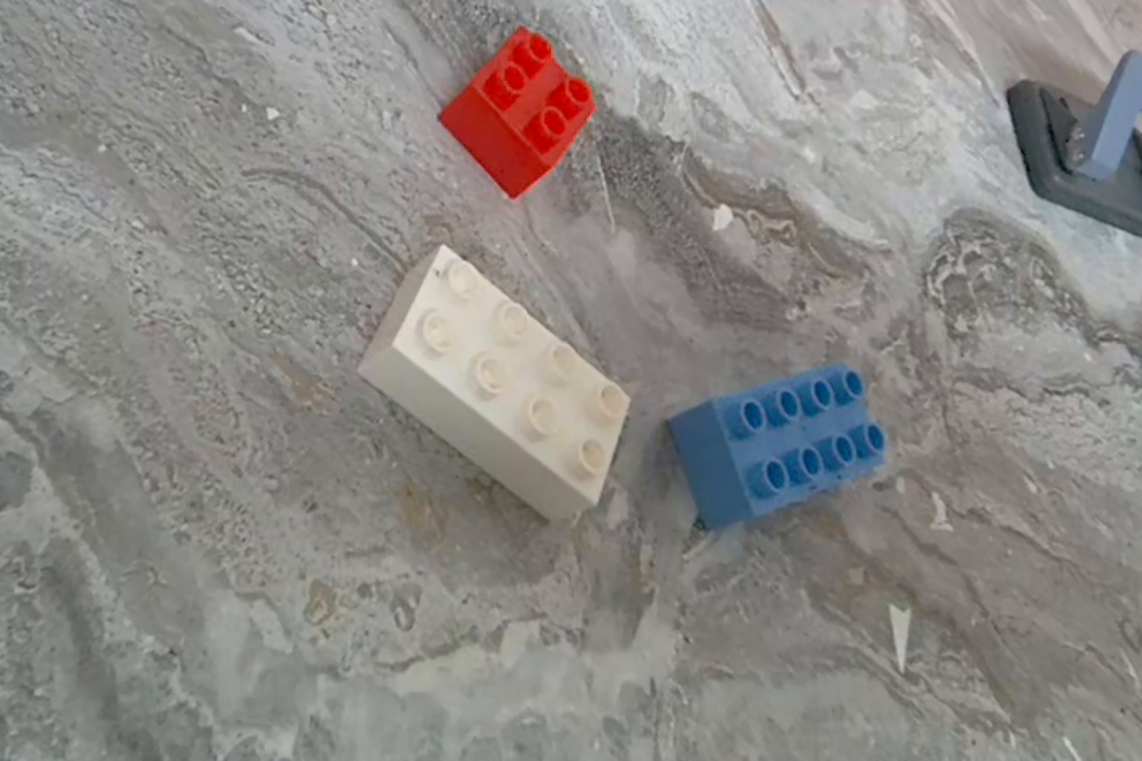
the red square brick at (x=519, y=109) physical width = 3.7 cm
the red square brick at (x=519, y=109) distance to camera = 30.1 cm
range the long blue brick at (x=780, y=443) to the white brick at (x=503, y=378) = 9.5 cm
